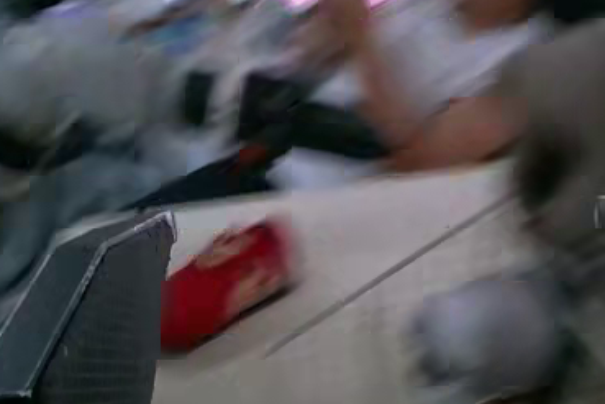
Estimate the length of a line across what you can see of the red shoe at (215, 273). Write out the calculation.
Real size ≈ 6.3 cm
Endpoints: (202, 251), (241, 316)
Size in pixels = √((241 - 202)² + (316 - 251)²) = 76 px
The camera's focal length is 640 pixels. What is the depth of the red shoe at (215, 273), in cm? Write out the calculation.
Distance from the camera = focal length · real size / size in pixels = 640 · 6.3 / 76 = 53.1 cm
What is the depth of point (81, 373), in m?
0.068
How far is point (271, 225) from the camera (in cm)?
53.4
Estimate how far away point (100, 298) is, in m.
0.074
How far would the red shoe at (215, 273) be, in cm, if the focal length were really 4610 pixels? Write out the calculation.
Distance from the camera = focal length · real size / size in pixels = 4610 · 6.3 / 76 = 382.1 cm
